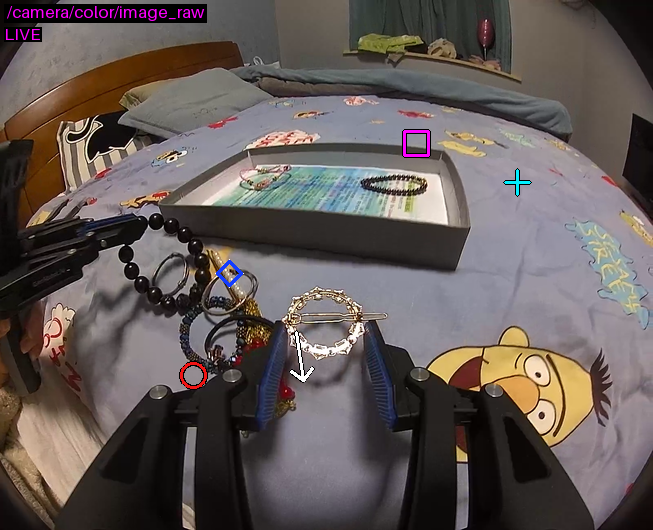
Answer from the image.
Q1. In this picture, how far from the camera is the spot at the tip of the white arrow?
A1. Approx. 13.0 centimeters.

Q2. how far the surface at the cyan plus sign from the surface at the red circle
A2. Approx. 43.9 centimeters.

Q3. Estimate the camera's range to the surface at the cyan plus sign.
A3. Approx. 27.0 centimeters.

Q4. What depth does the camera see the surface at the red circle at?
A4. Approx. 14.3 centimeters.

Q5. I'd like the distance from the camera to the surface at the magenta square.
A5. Approx. 40.1 centimeters.

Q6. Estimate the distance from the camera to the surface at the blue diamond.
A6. Approx. 19.1 centimeters.

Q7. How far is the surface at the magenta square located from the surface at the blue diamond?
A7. Approx. 40.0 centimeters.

